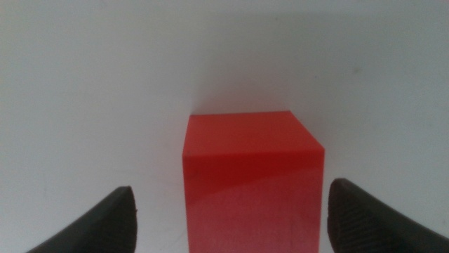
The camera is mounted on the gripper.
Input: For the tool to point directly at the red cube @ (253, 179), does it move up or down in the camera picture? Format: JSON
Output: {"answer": "up"}
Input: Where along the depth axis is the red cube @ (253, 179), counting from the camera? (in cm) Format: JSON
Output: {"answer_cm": 12}
